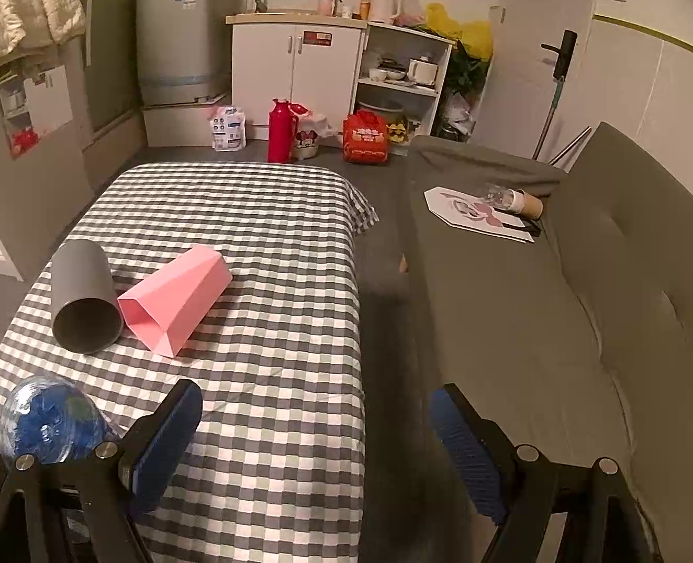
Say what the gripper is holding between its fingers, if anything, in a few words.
Nothing, it is empty
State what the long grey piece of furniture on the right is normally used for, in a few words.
Sitting or lounging on
The pink angular cup near (177, 300) — depth? Roughly is fine.
~229 mm
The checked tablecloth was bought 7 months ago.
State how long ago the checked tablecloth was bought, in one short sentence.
The checked tablecloth was bought 7 months ago.
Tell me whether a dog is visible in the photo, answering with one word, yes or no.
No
